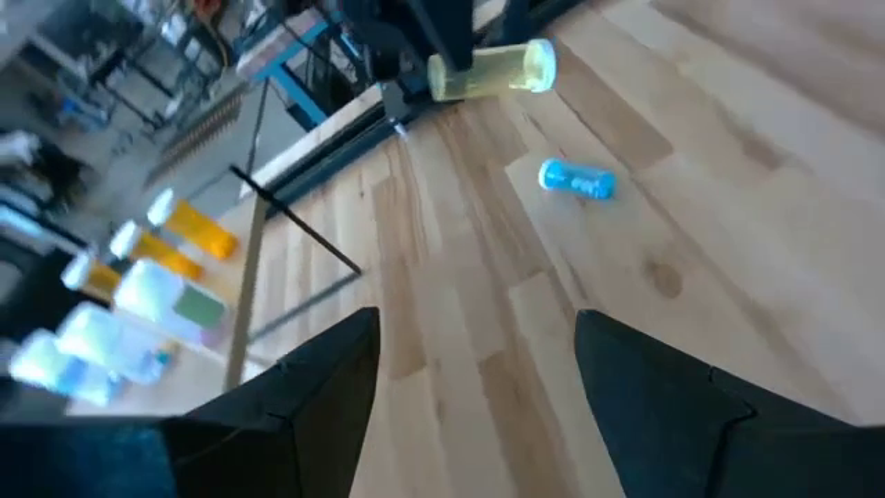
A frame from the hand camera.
Which way should the small blue bottle near 585,180 slide to reach the farther side edge of the photo, right or left?
left
Starting from the middle of the photo, should the arm slide right or left to avoid the small blue bottle near 585,180?
left
Reading the photo as a north-up map, which of the pale yellow bottle near 517,67 or the small blue bottle near 585,180 would you reach first when walking in from its northern edge?
the pale yellow bottle
